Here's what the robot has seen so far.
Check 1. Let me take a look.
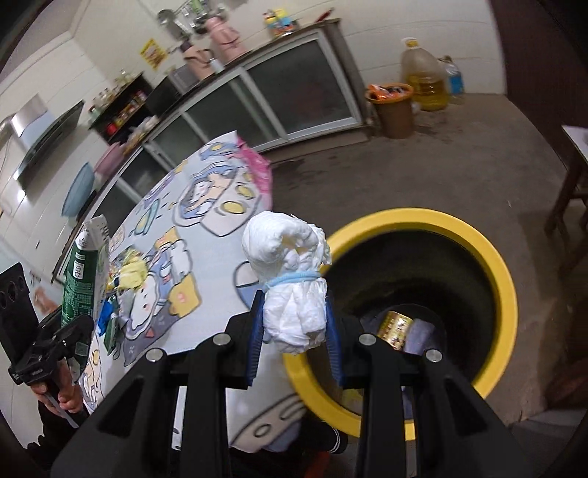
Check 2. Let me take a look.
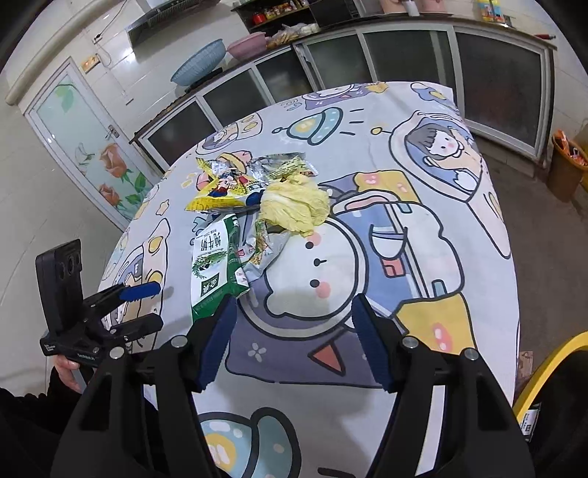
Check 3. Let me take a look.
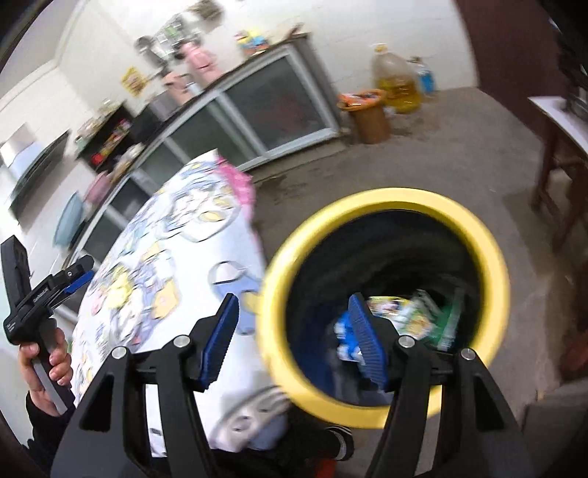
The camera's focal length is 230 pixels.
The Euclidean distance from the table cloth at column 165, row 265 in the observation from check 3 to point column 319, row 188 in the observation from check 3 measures 0.947 m.
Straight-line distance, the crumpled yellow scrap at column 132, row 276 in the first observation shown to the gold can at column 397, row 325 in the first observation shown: 0.560 m.
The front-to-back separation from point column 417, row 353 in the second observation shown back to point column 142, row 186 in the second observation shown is 1.764 m.
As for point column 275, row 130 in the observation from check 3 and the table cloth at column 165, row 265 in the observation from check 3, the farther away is point column 275, row 130 in the observation from check 3.
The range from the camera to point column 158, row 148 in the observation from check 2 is 1.278 m.
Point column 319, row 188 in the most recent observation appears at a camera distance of 1.174 m.
